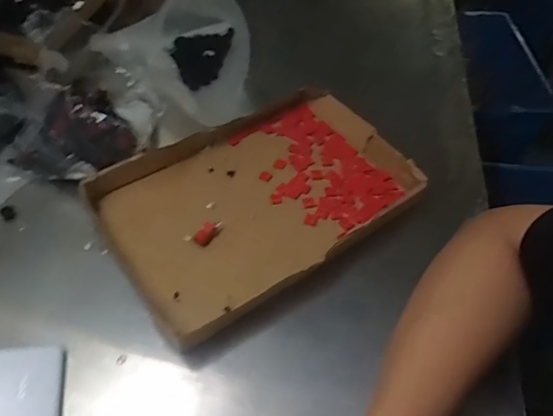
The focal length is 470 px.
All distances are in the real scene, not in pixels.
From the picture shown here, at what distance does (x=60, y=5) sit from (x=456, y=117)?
2.110 ft

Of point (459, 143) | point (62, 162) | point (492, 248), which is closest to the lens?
point (492, 248)

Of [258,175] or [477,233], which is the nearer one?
[477,233]

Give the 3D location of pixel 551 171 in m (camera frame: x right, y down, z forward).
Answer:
(0.726, -0.097, 1.246)

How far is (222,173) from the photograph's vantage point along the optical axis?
556 millimetres

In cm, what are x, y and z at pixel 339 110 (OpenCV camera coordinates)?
(8.2, -12.7, 61.5)

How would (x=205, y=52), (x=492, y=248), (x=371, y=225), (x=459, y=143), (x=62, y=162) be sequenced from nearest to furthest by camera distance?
1. (x=492, y=248)
2. (x=371, y=225)
3. (x=62, y=162)
4. (x=459, y=143)
5. (x=205, y=52)

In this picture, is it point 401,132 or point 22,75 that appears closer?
point 22,75

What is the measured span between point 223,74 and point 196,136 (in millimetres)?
186

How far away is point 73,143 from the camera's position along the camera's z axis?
51.9 cm

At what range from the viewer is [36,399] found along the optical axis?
1.278ft

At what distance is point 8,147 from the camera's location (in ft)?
1.818

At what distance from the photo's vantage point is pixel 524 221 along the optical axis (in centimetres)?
39.9

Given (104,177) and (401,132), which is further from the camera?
(401,132)

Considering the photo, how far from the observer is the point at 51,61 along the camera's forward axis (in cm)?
55.6

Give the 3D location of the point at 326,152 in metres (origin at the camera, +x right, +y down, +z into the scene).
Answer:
(0.062, -0.069, 0.581)

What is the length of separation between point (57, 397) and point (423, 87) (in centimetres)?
62.6

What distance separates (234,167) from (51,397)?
29.9 cm

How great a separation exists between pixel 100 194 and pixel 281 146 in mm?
220

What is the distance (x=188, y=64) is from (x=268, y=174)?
24.3 cm

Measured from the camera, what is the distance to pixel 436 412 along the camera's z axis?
33.6 centimetres

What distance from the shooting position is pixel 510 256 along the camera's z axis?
1.241 ft

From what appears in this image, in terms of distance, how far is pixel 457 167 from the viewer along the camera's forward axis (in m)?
0.573
